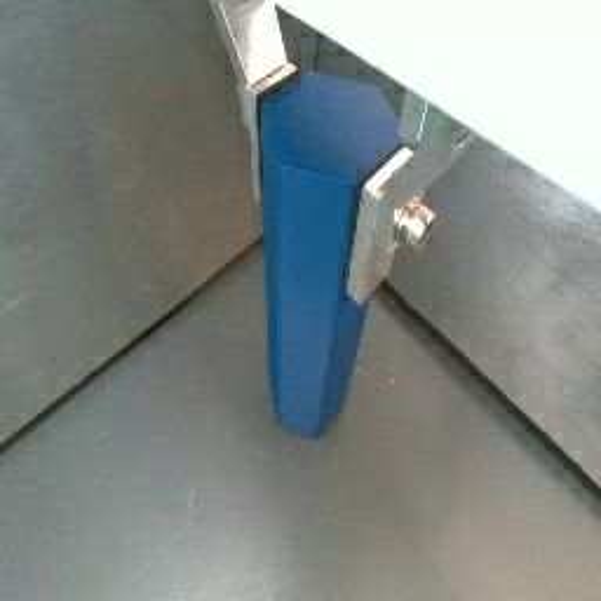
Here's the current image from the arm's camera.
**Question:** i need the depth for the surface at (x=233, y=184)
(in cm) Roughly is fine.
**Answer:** about 28 centimetres

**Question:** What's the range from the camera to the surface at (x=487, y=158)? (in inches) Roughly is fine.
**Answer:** about 10 inches

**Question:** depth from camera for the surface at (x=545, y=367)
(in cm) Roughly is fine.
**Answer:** about 22 centimetres

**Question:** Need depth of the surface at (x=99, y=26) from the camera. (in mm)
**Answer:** about 227 millimetres

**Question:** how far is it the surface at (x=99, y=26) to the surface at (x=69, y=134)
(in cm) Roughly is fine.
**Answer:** about 5 centimetres

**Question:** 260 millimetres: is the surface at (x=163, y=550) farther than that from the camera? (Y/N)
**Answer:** N

